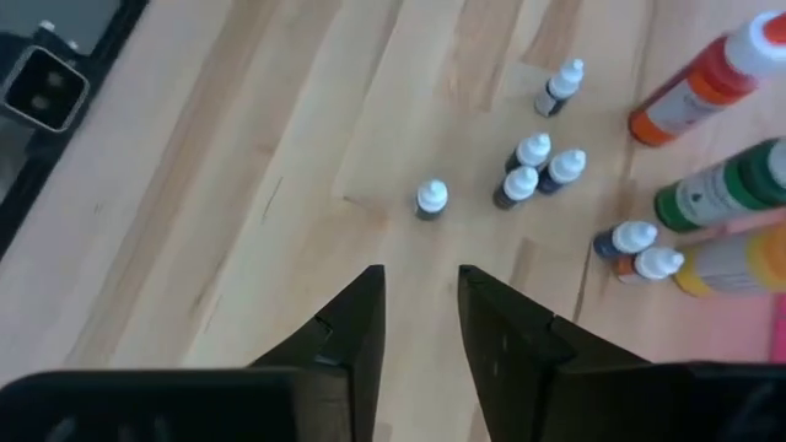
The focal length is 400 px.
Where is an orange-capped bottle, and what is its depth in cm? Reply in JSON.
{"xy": [743, 55], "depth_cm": 20.0}
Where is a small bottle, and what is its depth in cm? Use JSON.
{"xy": [563, 85], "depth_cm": 25.1}
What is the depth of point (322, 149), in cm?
27.7
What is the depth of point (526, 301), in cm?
8.3
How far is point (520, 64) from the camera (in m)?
0.294
